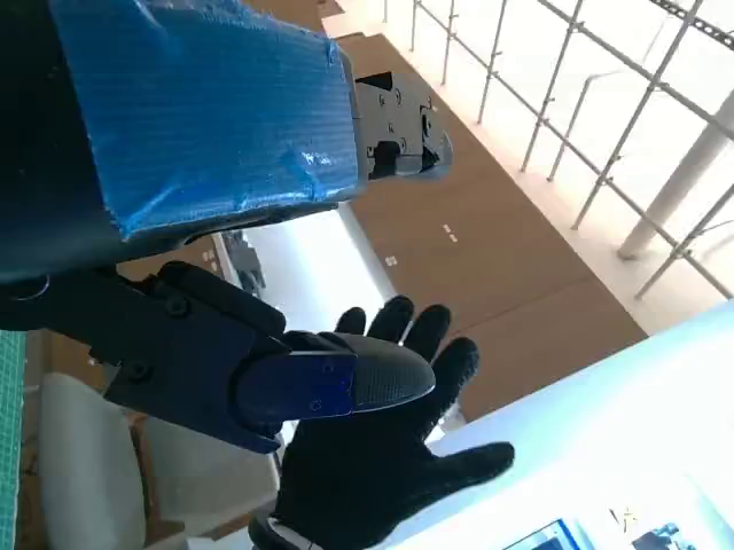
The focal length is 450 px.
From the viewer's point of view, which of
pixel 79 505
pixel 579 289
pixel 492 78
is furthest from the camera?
pixel 492 78

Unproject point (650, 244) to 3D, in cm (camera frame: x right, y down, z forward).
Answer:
(159.4, -18.6, 249.2)

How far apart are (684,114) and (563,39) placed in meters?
0.811

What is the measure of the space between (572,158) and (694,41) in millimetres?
823

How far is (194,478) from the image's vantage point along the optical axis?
1.397m

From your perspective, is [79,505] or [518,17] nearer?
[79,505]

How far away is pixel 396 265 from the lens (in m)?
2.349

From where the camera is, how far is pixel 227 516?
133.7 centimetres

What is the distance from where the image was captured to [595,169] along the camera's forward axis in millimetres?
2637

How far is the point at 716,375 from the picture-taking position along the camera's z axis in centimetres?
114.2

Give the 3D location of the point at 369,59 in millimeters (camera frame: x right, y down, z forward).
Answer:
(34, -1723, 3518)

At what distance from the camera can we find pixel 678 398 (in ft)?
3.675

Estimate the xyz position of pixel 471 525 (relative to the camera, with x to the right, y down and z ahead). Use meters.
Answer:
(0.251, 0.586, 1.055)

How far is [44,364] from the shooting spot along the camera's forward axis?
1.719 m

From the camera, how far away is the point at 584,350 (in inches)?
80.64

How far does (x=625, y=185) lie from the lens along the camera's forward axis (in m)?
2.590

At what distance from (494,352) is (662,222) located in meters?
1.200

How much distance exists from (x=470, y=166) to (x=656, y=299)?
4.154 feet

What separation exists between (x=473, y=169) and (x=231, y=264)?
1.564m

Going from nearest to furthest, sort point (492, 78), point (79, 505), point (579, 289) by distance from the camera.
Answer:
point (79, 505) < point (579, 289) < point (492, 78)

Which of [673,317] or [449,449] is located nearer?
[449,449]

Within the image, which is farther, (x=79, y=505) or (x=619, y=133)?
(x=619, y=133)

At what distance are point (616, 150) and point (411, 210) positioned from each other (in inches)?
47.38
